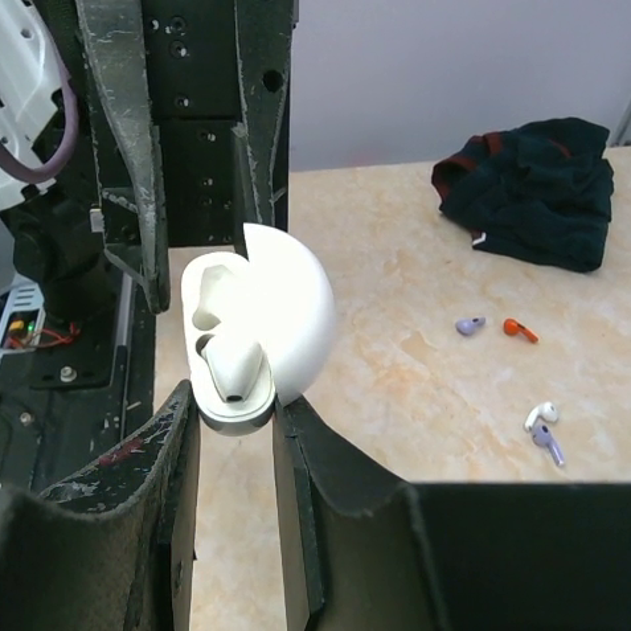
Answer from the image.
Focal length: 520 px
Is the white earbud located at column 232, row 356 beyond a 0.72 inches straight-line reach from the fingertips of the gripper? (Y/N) Y
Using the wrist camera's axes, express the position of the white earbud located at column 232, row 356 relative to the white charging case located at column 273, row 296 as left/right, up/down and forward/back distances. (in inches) left: 0.4 inches, down: 0.6 inches, back: 0.2 inches
